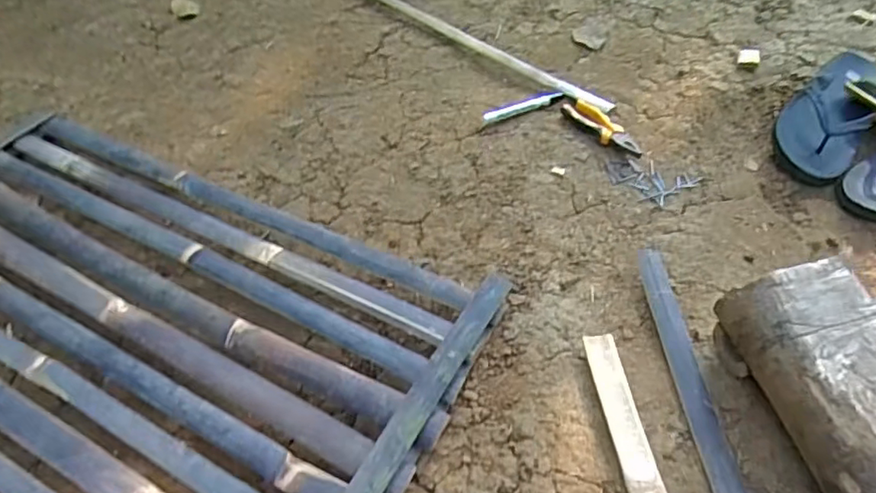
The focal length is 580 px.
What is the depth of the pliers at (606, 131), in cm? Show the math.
Edge pixels: (568, 102), (639, 156)
Physical span parallel to the image plane ≈ 13.3 cm
Apparent span = sqrt((639 - 568)^2 + (156 - 102)^2) = 89 px
Depth = focal length * physical span / apparent span = 580 * 13.3 / 89 = 86.7 cm
